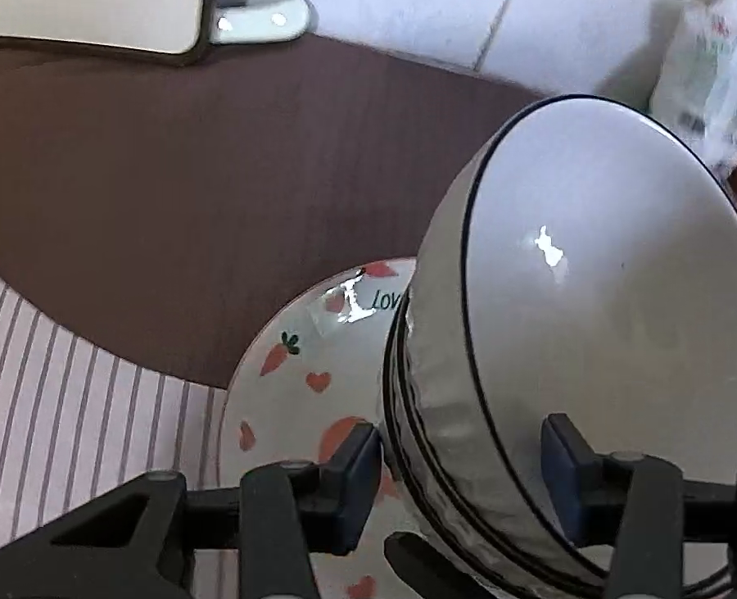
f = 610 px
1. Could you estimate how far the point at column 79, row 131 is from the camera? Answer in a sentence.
The point at column 79, row 131 has a depth from the camera of 347 mm.
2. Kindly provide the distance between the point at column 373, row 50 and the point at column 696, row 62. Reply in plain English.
Straight-line distance, the point at column 373, row 50 to the point at column 696, row 62: 251 mm.
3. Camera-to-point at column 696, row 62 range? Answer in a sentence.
The picture puts the point at column 696, row 62 at a depth of 398 mm.
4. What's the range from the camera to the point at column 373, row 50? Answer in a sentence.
The distance between the lens and the point at column 373, row 50 is 448 mm.
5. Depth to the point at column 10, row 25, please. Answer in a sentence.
In this image, the depth of the point at column 10, row 25 is roughly 361 mm.
